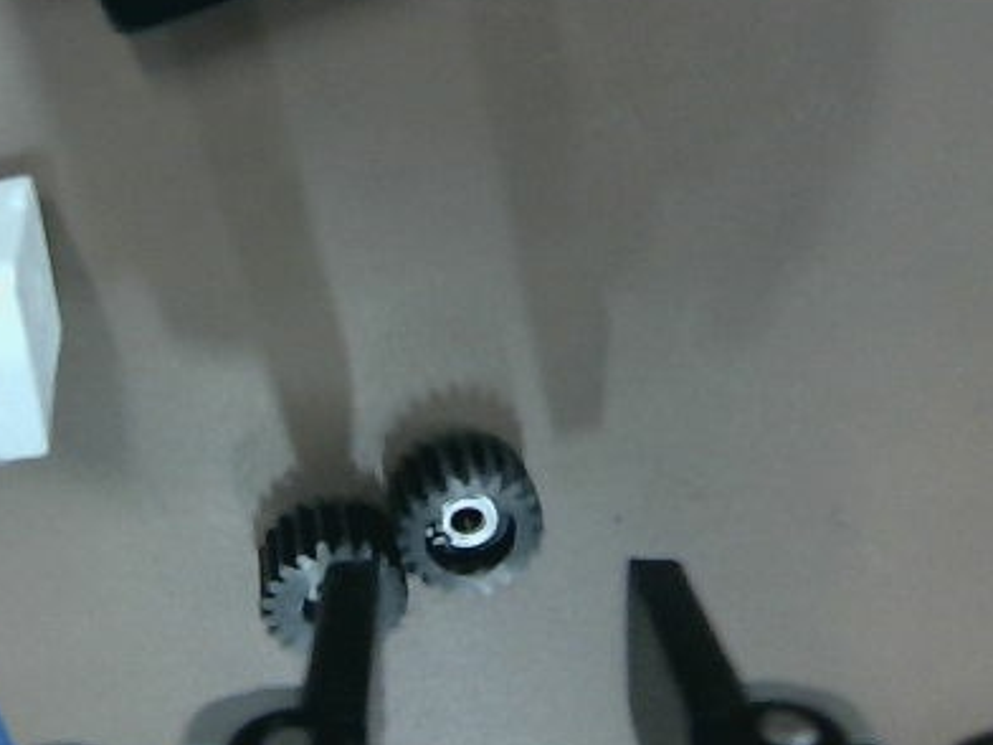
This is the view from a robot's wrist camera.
* **the small dark bearing gear located at 464,497 real width (m):** 0.021
* **camera range to the small dark bearing gear located at 464,497 (m):** 0.168
